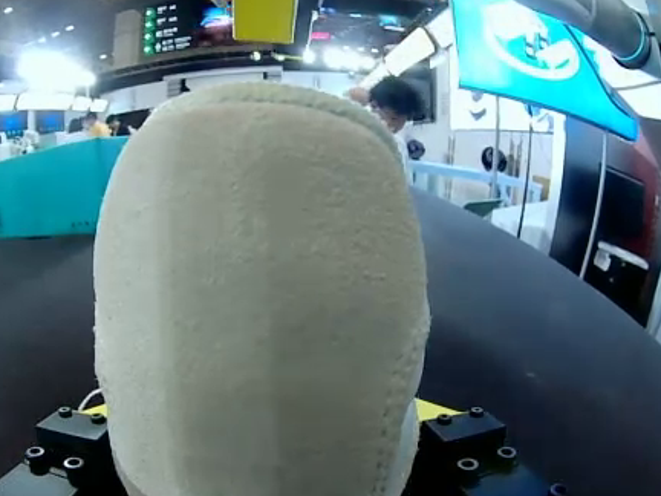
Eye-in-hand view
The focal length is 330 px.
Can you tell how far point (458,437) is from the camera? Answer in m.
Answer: 0.067 metres
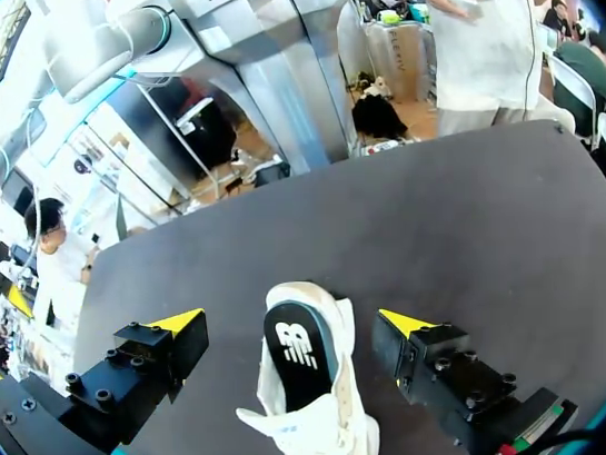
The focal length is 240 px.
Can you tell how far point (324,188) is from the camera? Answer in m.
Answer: 0.436 metres
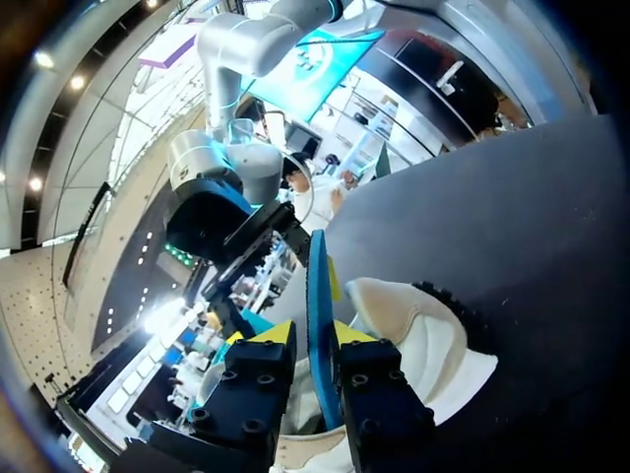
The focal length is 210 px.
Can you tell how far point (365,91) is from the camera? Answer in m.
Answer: 2.394 metres
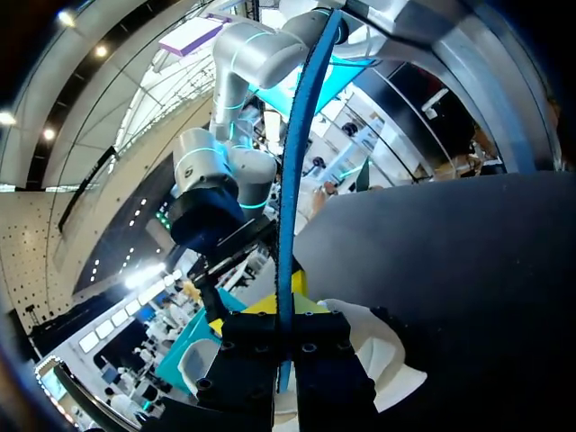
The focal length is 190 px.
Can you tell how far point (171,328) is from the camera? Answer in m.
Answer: 3.921 metres
